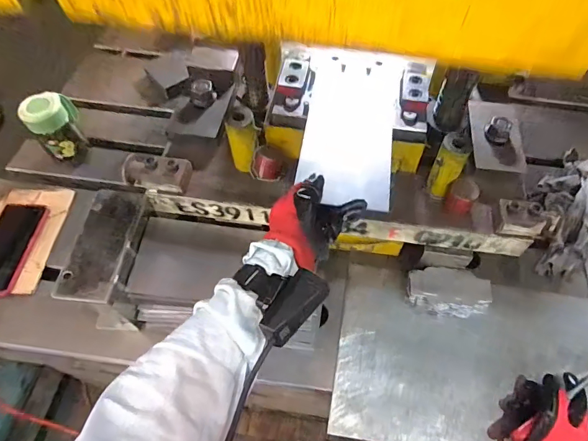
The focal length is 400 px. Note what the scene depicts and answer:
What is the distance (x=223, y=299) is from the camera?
1.218 ft

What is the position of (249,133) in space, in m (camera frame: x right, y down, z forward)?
(-0.061, -0.123, 0.569)

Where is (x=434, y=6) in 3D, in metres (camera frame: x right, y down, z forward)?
(0.066, -0.100, 0.179)

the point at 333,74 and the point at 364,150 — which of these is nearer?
the point at 364,150

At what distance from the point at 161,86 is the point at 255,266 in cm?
63.7

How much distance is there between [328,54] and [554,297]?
0.557 meters

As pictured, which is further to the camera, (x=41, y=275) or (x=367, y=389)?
(x=41, y=275)

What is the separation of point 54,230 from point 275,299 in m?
0.555

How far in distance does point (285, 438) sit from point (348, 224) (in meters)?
0.922

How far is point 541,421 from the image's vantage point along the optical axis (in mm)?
474

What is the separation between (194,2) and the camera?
20.4 cm

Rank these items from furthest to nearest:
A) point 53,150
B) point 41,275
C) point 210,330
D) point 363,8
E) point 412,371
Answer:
point 53,150 > point 41,275 > point 412,371 > point 210,330 > point 363,8

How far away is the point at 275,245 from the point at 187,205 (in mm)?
264

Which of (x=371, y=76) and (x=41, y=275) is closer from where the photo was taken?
(x=371, y=76)

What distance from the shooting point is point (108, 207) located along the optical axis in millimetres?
599

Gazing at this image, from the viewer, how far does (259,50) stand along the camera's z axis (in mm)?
582

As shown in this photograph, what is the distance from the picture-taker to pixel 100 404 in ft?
0.976

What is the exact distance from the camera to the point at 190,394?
0.319m

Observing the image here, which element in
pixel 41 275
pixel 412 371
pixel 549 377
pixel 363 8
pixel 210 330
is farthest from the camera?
pixel 41 275

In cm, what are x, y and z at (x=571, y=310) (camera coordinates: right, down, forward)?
(47.0, 15.3, 62.7)

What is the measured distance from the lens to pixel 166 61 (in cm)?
89.4

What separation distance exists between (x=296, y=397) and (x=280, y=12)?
122.9 centimetres

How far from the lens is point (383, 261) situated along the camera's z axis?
66.7 cm
